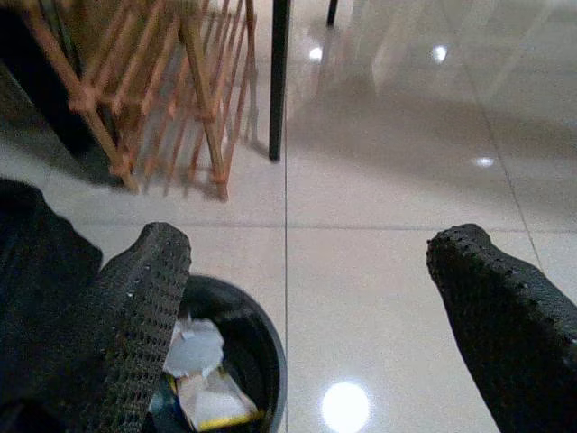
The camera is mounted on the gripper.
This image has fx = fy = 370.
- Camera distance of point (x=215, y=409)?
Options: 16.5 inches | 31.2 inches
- 16.5 inches
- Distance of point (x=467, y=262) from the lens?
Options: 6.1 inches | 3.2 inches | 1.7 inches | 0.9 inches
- 3.2 inches
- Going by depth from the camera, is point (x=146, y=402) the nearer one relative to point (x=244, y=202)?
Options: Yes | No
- Yes
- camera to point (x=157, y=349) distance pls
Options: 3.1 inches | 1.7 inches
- 3.1 inches
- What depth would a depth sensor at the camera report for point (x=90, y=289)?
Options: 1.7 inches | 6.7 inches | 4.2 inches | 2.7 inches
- 2.7 inches
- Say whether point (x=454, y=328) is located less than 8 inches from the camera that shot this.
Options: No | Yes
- Yes
